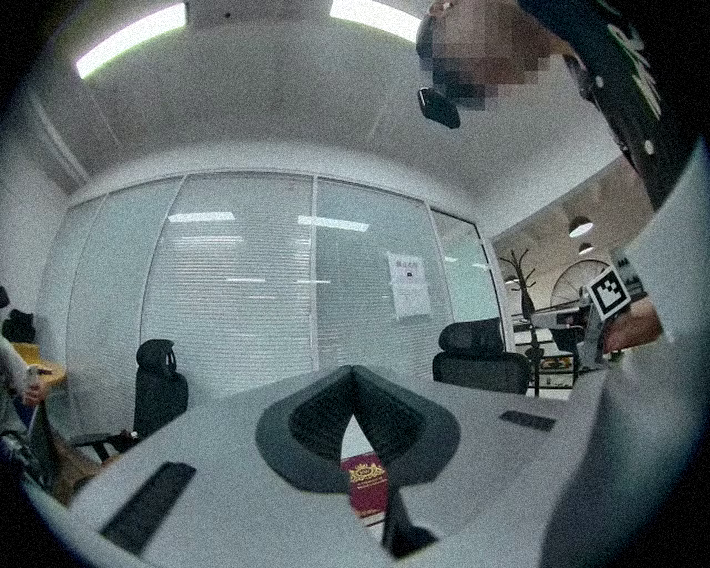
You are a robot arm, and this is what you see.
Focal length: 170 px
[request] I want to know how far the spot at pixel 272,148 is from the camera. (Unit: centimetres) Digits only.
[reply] 117.2
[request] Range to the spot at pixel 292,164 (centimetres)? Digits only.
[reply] 117.0
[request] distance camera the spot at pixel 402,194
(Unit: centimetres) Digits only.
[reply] 140.5
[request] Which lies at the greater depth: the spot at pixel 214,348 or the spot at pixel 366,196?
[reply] spot at pixel 366,196
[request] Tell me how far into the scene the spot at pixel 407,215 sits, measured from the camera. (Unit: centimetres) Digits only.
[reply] 137.9
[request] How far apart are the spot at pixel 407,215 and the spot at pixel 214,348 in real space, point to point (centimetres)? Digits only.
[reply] 168.6
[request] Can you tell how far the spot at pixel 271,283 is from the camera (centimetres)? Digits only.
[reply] 88.8
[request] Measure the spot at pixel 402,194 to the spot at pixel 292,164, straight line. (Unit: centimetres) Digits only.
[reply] 100.3
